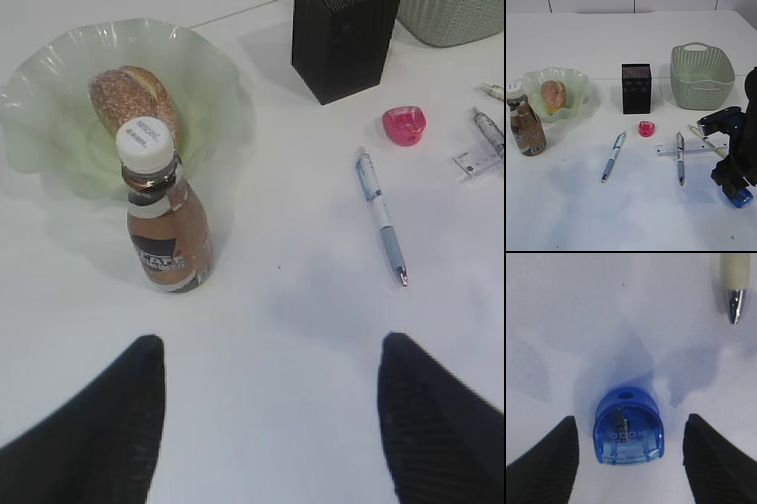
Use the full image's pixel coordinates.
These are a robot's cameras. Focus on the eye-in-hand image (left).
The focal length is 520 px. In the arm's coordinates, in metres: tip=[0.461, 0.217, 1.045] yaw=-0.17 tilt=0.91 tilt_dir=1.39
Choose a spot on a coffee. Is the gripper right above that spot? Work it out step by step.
Coffee: pixel (165, 214)
Going straight down, the gripper lands at: (257, 487)
Gap right in the image ~ -0.064 m
Gap up in the image ~ 0.150 m
Image right, in the arm's axes = (cos(yaw), sin(yaw)) = (cos(-0.17), sin(-0.17)) = (0.986, -0.169)
Image up, in the arm's axes = (-sin(yaw), cos(yaw)) = (0.169, 0.986)
Move = gap right * image right + gap up * image up = -0.064 * (0.986, -0.169) + 0.150 * (0.169, 0.986) = (-0.038, 0.159) m
Target = tip + move = (0.461, 0.217) + (-0.038, 0.159) = (0.423, 0.376) m
Length of the move = sqrt((-0.038)**2 + 0.159**2) = 0.163 m
Lined up (within 0.02 m)? 0.163 >= 0.02, so no
